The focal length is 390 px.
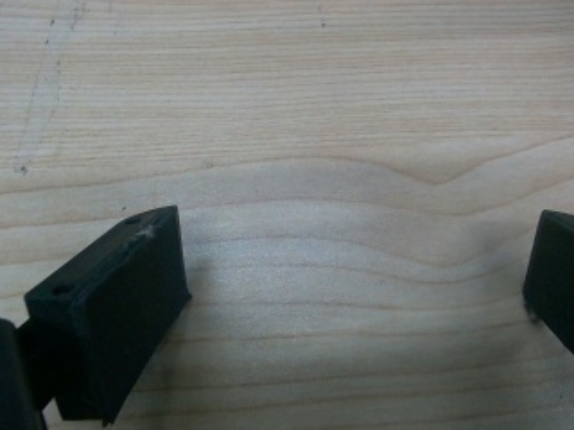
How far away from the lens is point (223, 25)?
144 mm

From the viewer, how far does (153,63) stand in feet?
0.453

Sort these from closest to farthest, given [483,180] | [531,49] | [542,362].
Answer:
[542,362]
[483,180]
[531,49]

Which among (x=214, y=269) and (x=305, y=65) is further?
(x=305, y=65)

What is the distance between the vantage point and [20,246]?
11.2cm

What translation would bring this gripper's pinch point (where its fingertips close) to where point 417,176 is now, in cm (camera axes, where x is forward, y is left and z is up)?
(-0.1, -1.9, 1.9)

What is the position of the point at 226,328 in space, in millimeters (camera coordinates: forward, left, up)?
(97, 15, -28)

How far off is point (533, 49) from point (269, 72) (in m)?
0.093

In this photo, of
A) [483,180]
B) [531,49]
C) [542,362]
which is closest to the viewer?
[542,362]

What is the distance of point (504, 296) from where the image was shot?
3.72 inches

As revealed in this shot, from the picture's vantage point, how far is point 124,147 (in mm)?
123

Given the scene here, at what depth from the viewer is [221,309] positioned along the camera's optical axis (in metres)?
0.100

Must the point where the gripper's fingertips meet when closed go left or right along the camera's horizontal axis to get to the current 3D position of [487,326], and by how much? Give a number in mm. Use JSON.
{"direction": "right", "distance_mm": 30}

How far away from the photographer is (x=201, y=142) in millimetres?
122

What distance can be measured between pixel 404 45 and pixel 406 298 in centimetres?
9.0

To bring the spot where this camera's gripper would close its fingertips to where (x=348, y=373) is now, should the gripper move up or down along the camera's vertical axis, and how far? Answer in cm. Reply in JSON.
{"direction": "down", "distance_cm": 3.0}

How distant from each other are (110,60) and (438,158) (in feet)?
0.380

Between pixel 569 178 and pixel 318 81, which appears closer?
pixel 569 178

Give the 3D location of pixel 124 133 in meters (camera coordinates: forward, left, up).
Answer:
(0.126, 0.050, 0.025)

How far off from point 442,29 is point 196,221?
109 millimetres

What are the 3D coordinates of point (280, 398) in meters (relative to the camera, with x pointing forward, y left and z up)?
(0.090, 0.001, -0.042)

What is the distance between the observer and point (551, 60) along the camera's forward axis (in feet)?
0.414

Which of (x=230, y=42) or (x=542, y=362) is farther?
(x=230, y=42)

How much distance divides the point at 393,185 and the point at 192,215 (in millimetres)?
58

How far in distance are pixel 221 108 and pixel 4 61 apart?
0.080 meters

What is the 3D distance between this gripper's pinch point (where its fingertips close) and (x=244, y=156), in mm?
41

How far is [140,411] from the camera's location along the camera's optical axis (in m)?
0.091
